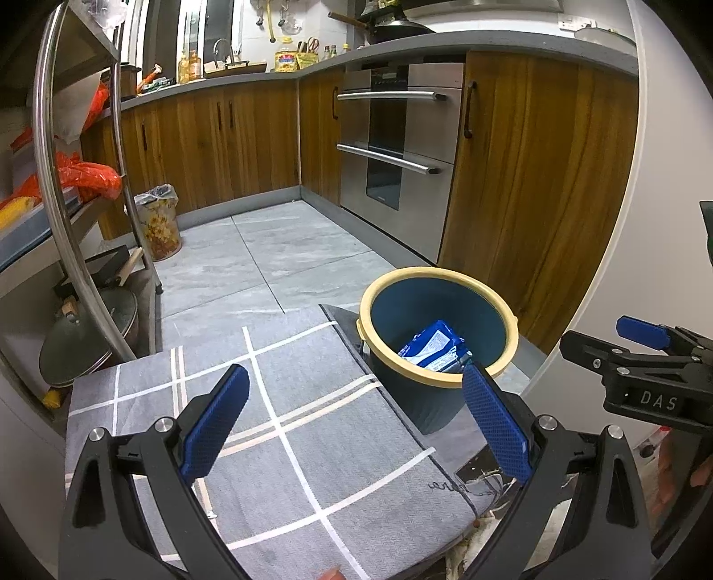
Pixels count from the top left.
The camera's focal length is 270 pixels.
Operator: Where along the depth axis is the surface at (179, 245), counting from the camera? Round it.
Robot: Around 44 inches.
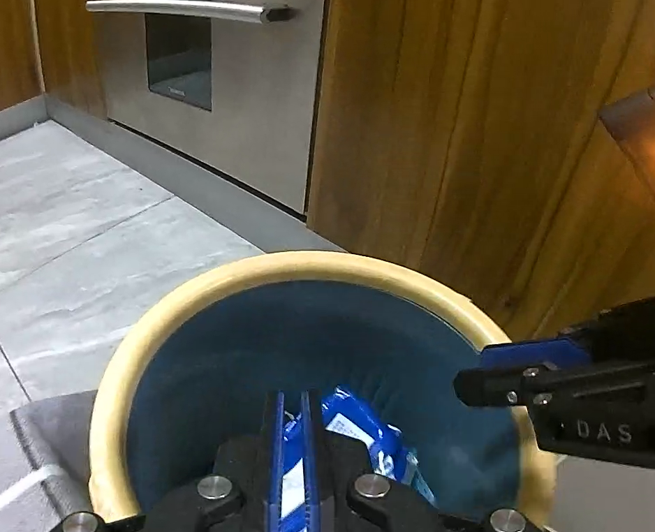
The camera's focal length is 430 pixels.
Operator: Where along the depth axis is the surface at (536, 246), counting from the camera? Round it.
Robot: Around 16 inches.
